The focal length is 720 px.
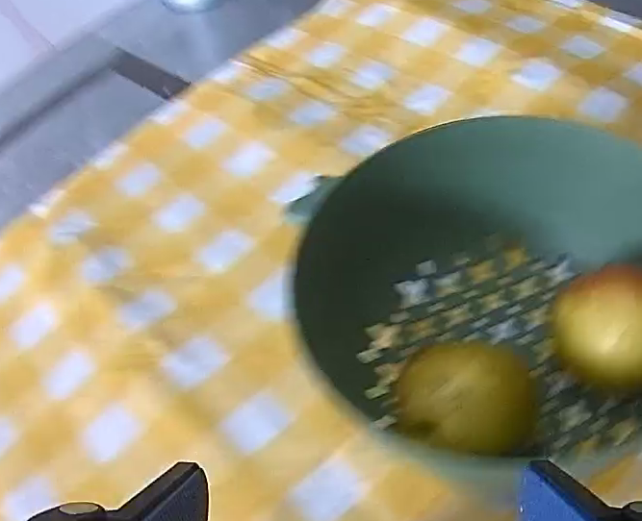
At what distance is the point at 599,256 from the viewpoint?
377mm

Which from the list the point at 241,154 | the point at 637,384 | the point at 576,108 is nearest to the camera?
the point at 637,384

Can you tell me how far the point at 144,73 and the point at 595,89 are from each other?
1.19 m

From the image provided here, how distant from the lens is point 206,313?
16.84 inches

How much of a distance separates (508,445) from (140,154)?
382mm

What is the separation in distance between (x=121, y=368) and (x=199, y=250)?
0.10 meters

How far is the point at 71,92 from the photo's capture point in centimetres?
150.2

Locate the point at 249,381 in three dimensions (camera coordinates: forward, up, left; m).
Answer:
(0.389, -0.066, 0.039)

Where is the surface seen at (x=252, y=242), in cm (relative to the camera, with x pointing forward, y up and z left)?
(45.9, 1.2, 4.4)

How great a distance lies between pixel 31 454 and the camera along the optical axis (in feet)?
1.27

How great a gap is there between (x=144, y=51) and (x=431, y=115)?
120.6cm

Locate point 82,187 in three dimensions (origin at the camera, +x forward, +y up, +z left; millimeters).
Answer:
(540, 58, 187)

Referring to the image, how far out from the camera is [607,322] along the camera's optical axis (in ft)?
0.98

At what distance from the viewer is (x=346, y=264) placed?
14.20 inches

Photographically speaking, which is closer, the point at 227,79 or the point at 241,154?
the point at 241,154

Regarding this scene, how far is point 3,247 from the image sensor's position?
51.6 centimetres

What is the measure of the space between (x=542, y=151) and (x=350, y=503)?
207mm

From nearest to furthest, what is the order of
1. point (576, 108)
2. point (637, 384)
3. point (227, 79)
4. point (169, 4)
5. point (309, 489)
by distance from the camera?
point (637, 384)
point (309, 489)
point (576, 108)
point (227, 79)
point (169, 4)

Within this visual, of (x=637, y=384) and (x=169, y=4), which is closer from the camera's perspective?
(x=637, y=384)

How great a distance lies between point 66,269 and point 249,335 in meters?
0.16

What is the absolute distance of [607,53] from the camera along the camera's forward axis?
51.8 centimetres

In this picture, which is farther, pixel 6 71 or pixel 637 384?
pixel 6 71

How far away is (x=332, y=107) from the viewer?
0.54 metres
